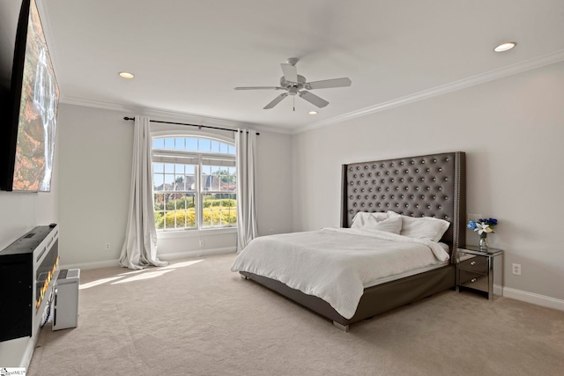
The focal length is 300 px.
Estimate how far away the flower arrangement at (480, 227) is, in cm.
345.0
